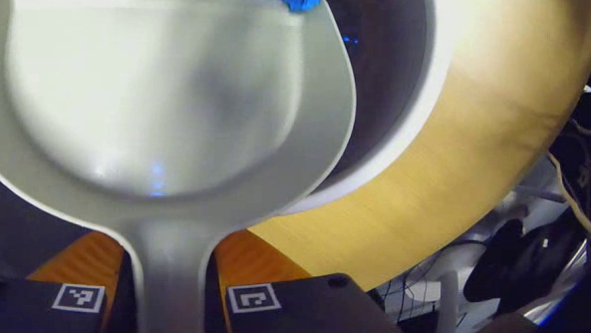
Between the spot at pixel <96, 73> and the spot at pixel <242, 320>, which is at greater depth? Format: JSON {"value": "spot at pixel <96, 73>"}
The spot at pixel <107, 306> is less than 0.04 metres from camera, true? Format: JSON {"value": false}
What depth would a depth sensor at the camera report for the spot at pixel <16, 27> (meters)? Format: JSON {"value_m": 0.091}
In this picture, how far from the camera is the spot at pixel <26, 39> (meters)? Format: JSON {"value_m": 0.095}
